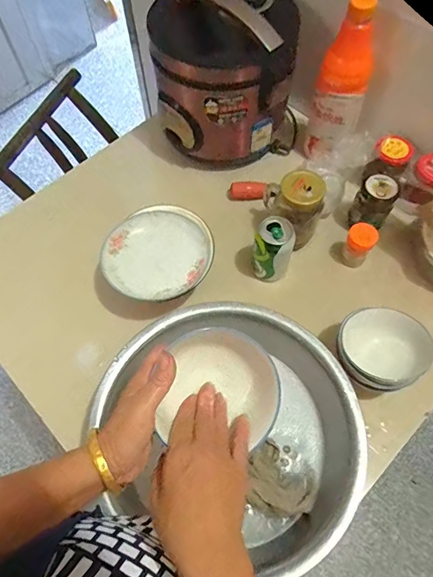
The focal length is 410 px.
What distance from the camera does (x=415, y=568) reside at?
42.23 inches

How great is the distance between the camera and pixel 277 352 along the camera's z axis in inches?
25.20

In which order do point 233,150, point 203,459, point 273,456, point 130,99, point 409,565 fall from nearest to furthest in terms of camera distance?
point 203,459 → point 273,456 → point 233,150 → point 409,565 → point 130,99

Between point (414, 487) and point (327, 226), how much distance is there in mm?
840

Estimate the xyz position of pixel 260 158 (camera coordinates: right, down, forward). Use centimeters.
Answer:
(9.3, -27.5, 88.1)

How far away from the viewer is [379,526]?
112.0cm

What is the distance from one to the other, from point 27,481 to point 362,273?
0.633m

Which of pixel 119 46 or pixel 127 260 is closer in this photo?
pixel 127 260

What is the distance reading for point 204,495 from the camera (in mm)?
321

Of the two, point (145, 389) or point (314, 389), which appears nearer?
point (145, 389)

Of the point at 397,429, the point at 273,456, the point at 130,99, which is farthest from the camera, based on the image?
the point at 130,99

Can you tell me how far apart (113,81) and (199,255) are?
169.9 centimetres

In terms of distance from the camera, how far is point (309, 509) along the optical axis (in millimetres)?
544

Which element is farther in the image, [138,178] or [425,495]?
[425,495]

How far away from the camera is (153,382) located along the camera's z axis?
353mm

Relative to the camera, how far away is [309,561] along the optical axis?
471mm

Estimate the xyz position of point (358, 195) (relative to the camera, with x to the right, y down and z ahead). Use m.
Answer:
(0.252, -0.165, 0.745)

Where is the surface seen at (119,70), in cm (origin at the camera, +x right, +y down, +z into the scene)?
(-48.5, -108.5, 206.1)

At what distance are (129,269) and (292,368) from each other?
0.305 meters

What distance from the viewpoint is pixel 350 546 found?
110.4 cm

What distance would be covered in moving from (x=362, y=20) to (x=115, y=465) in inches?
27.97

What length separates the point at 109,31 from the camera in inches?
86.46

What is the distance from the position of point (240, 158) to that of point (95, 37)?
5.814 ft
